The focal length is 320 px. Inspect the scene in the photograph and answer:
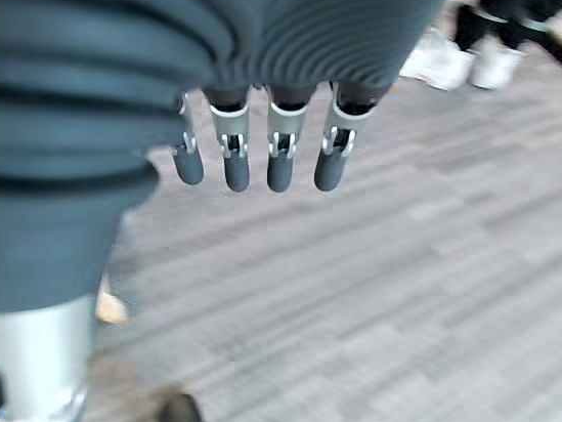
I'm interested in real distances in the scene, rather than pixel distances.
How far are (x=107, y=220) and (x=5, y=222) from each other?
2.2cm

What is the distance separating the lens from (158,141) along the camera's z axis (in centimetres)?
8.0

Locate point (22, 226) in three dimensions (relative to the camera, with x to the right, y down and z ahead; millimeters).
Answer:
(-57, 3, 67)

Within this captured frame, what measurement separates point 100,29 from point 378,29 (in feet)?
0.18

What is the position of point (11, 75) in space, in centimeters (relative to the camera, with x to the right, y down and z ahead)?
(-5.0, -2.5, 5.7)

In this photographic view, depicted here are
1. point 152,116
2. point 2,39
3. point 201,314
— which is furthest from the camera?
point 201,314

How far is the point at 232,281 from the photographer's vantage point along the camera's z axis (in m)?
0.66

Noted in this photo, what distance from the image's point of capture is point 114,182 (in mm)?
75

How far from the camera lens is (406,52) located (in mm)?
83

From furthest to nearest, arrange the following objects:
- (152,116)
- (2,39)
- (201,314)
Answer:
1. (201,314)
2. (152,116)
3. (2,39)

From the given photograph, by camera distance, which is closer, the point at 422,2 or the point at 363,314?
the point at 422,2

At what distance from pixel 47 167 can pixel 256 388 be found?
0.61 meters

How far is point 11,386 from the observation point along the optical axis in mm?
89

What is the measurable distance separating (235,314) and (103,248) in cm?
57.9

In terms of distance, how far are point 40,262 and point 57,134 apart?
34 millimetres

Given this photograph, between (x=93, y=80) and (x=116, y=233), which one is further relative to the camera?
(x=116, y=233)

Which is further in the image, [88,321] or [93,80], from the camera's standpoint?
[88,321]

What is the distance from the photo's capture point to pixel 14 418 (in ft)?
0.31

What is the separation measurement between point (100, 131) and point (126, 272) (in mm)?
639

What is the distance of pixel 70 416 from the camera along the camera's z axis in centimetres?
10.7

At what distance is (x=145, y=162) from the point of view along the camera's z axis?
85 mm

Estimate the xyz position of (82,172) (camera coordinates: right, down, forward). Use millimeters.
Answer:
(-46, -9, 71)

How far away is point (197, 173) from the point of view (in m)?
0.17
